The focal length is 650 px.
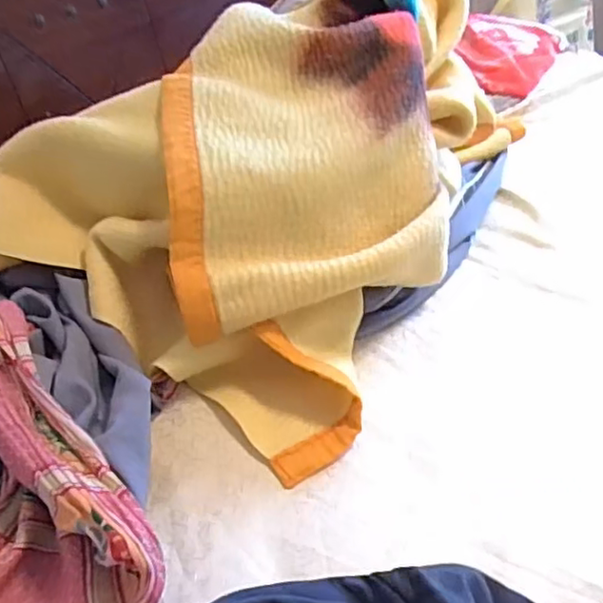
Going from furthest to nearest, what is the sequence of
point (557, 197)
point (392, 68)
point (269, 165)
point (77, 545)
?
point (557, 197) > point (392, 68) > point (269, 165) > point (77, 545)

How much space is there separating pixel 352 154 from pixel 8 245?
0.375 metres

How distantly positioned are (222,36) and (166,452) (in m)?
0.495

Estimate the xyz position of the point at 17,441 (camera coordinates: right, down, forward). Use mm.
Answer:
(-226, 112, 503)

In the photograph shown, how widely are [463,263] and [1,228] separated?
561mm

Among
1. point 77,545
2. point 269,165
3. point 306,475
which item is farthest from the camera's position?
point 269,165

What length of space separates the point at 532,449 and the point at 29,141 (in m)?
0.604

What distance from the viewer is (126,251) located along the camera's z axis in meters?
0.680

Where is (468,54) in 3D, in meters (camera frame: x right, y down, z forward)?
(0.308, -0.454, 1.237)

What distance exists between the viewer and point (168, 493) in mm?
572

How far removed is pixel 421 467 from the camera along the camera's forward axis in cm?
60.2

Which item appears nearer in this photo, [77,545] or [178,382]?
[77,545]

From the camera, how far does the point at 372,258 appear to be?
0.650m

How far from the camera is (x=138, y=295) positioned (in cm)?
70.4

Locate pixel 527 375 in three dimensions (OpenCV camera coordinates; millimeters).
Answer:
(240, 79, 693)

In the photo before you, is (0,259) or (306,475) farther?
(0,259)

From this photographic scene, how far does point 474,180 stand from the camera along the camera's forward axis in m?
0.962

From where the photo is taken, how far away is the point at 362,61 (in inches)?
29.61

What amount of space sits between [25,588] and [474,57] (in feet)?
3.740

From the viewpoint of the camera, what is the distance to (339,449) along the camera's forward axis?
0.613m

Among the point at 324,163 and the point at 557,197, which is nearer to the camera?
the point at 324,163

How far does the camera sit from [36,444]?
50.4cm

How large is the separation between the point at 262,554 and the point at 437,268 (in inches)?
14.48
